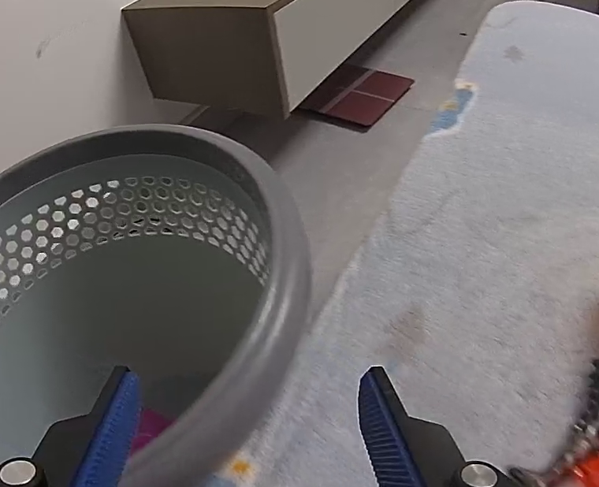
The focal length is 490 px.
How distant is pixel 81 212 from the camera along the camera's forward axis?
1.115 feet

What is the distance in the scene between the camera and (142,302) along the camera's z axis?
1.266ft

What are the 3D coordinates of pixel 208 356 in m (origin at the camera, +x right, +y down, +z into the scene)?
(-0.081, 0.102, 0.423)

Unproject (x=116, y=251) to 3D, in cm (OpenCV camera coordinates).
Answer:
(-14.5, 0.6, 36.5)

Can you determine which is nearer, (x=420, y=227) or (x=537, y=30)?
(x=420, y=227)

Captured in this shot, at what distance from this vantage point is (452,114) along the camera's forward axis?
1.022ft

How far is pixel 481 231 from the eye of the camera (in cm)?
23.8

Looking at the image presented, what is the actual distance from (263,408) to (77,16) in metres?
0.789

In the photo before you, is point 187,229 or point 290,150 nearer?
point 187,229

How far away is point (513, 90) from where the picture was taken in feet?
1.079

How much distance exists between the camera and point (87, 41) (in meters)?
0.744

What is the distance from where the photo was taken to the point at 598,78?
340mm

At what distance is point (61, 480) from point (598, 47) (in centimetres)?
51.7

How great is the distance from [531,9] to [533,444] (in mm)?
474

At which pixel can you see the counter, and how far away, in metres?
[521, 171], 0.266 metres

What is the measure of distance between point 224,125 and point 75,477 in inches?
44.14

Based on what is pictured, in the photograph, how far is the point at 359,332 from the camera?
0.204 metres
